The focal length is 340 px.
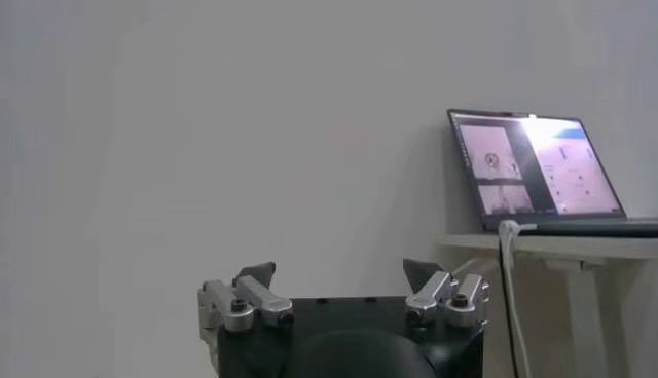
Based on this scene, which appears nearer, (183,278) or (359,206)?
(183,278)

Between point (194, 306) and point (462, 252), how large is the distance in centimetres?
47.7

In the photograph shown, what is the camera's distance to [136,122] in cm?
52.3

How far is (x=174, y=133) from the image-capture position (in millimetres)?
539

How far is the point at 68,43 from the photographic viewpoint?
0.505 meters

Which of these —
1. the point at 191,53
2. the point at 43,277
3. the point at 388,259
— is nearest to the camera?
the point at 43,277

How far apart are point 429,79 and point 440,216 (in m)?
0.276

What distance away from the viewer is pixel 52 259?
0.476m

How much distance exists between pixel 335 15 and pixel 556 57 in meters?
0.541

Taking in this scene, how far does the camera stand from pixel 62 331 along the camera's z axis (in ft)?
1.574

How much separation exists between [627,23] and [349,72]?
30.78 inches

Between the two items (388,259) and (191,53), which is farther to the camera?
(388,259)

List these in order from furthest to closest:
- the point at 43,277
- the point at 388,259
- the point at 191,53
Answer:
the point at 388,259 → the point at 191,53 → the point at 43,277

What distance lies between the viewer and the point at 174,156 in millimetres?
536

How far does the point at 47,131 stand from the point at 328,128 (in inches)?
16.83

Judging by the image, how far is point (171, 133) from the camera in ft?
1.764

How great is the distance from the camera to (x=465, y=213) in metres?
0.683

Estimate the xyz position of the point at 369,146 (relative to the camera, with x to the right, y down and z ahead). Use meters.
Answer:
(0.072, -0.091, 0.636)

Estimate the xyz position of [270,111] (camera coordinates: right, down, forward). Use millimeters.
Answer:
(-105, -145, 588)

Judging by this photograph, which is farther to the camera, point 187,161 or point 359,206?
point 359,206

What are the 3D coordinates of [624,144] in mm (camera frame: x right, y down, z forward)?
(722, -124, 824)

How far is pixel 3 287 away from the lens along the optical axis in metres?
0.459

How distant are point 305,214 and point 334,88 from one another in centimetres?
23.7
